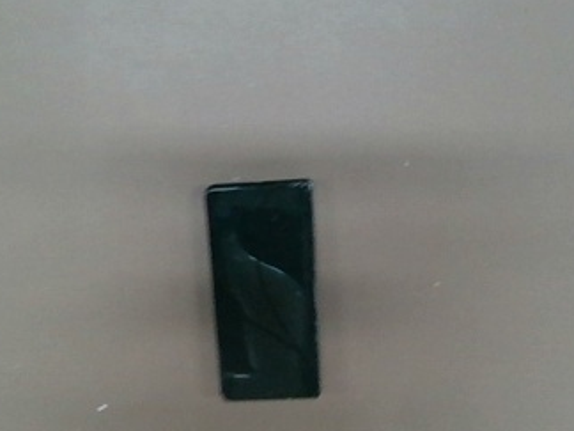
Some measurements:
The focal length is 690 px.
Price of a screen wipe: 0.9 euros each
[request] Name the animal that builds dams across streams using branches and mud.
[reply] The beaver builds dams from branches and mud.
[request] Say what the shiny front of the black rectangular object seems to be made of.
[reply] It seems to be made of glass or glossy plastic.
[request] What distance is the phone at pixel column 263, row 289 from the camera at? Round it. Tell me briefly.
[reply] Estimated at 47 centimeters.
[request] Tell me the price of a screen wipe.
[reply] 0.9 euros
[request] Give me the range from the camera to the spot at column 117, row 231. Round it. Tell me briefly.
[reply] Roughly 46 centimeters.
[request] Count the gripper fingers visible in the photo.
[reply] There are no gripper fingers visible.
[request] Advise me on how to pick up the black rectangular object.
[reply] Gently, by its long edges
